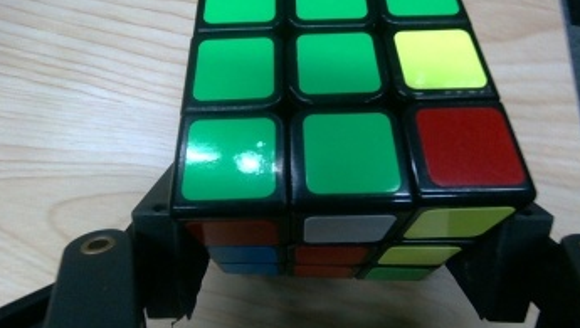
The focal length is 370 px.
Estimate the true distance between the puzzle cube near (345, 100) and the spot at pixel (42, 4). Answer in cm. Number only.
16.3
Estimate the true distance between the spot at pixel (337, 42) and the spot at pixel (491, 66). Answer in cm. Number only.
10.9
Estimate the true distance between the spot at pixel (522, 32) and the spot at pixel (179, 7). Answer in cm. Number only.
14.5
Estimate the true distance between the spot at pixel (158, 261) and the spot at pixel (353, 269). Answer in cm. Number only.
4.2
Camera distance of the puzzle cube near (345, 100)? Answer in cm. Number only.
5.8
Is distance camera to the spot at pixel (158, 261) smaller than 20cm?
yes
Check which of the spot at pixel (491, 66) and the spot at pixel (353, 269) is farther from the camera.
spot at pixel (491, 66)
